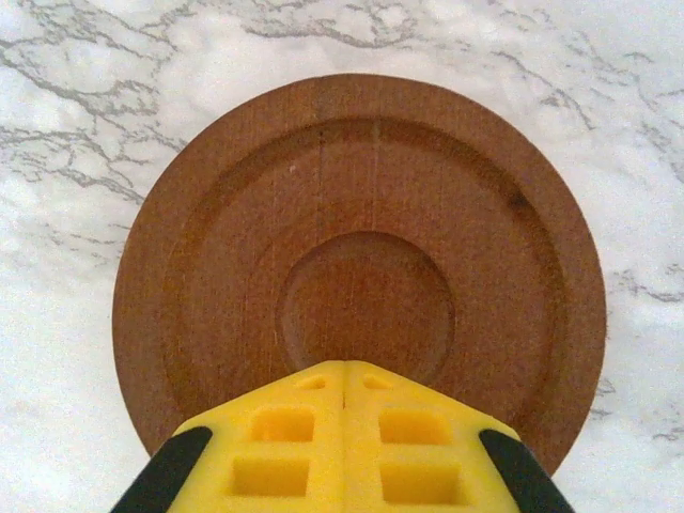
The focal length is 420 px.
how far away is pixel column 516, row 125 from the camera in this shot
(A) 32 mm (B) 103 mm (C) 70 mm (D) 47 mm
B
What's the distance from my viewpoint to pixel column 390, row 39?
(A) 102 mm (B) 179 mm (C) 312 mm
A
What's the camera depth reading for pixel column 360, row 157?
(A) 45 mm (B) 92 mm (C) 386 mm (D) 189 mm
B
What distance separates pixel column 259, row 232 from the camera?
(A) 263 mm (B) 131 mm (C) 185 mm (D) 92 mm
D
